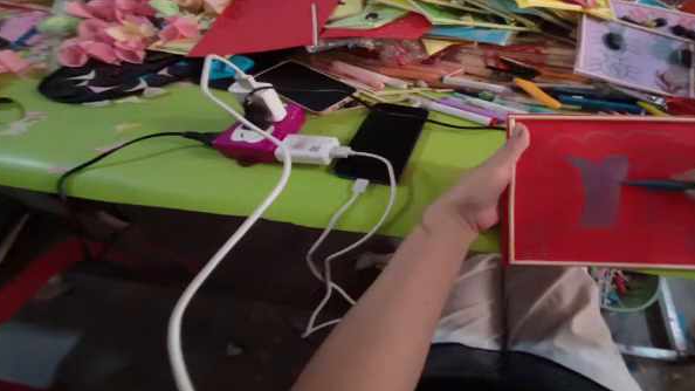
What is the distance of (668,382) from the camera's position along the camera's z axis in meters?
0.915

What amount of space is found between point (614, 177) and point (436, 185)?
0.176m

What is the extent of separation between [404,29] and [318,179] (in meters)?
0.281

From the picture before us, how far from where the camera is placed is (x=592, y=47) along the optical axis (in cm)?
40.2

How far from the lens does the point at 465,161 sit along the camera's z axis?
1.332 ft

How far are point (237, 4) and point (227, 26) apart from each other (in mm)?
82

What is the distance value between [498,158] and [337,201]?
0.174 metres

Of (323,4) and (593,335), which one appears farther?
(323,4)

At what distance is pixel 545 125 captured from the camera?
29.5cm

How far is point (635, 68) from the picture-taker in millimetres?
400

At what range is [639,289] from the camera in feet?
3.291

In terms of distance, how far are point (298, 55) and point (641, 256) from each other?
0.556m

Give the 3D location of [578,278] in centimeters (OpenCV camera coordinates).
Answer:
(35.4, 17.4, 54.5)

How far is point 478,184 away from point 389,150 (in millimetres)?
140

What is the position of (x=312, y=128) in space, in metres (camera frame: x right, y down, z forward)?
(-0.040, -0.108, 0.458)

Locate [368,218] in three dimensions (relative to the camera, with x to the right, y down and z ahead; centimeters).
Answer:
(2.2, 2.7, 38.0)

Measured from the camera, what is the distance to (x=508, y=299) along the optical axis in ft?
1.956

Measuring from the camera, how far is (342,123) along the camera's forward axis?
1.505ft

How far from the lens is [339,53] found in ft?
1.784
